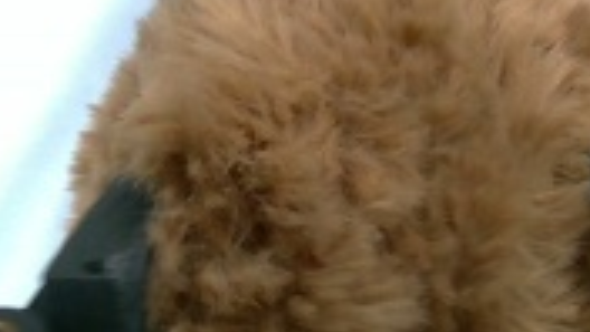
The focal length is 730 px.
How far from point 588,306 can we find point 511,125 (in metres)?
0.025

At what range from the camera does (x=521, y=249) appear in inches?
3.43

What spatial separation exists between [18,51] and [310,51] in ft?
0.713

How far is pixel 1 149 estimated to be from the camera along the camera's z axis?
25.1cm

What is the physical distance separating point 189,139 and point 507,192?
0.039 m

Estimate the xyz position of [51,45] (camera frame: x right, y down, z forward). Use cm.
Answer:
(-9.1, -4.6, 27.8)

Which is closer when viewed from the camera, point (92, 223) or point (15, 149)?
point (92, 223)

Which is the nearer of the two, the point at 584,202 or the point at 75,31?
the point at 584,202

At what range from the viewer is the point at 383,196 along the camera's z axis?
8.6 cm

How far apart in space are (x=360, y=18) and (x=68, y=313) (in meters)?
0.049

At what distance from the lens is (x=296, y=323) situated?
0.083m

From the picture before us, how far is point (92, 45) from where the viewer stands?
27.6 centimetres

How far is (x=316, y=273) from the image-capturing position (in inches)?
3.28

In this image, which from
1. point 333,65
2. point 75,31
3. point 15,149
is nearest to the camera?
point 333,65

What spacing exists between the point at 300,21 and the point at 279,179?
0.021 m

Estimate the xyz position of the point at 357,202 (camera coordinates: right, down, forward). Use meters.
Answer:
(0.007, 0.004, 0.085)

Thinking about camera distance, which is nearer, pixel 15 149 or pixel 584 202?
pixel 584 202

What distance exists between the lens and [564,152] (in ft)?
0.300

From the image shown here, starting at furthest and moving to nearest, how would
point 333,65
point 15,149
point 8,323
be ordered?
point 15,149, point 333,65, point 8,323

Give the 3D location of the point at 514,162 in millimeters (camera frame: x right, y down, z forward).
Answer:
(27, 0, 89)

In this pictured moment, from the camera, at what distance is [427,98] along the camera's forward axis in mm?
89

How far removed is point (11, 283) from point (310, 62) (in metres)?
0.165

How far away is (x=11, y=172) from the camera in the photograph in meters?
0.245
